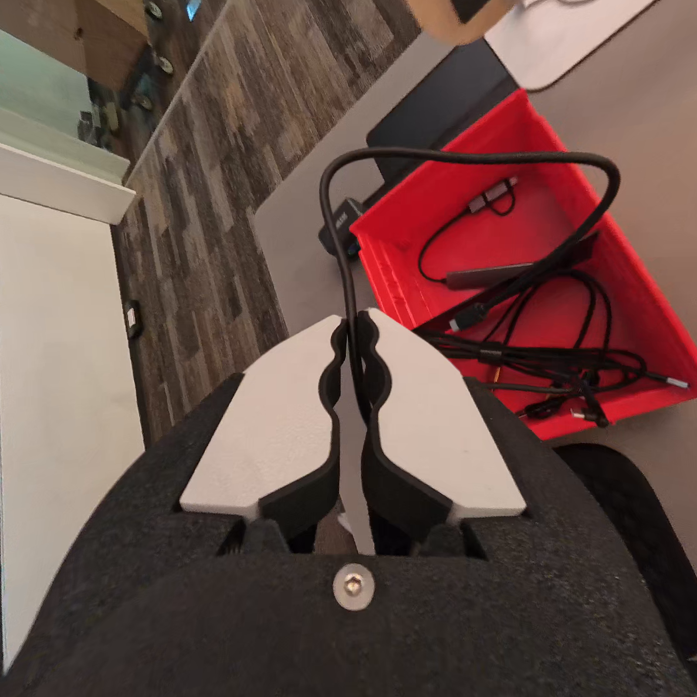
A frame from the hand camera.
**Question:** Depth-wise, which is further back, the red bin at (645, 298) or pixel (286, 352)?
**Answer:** the red bin at (645, 298)

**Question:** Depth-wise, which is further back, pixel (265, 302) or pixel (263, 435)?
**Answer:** pixel (265, 302)

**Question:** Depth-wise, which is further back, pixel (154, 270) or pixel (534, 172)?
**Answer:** pixel (154, 270)

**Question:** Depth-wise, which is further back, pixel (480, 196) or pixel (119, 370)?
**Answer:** pixel (119, 370)

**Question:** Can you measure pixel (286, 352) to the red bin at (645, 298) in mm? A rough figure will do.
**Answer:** ~297 mm

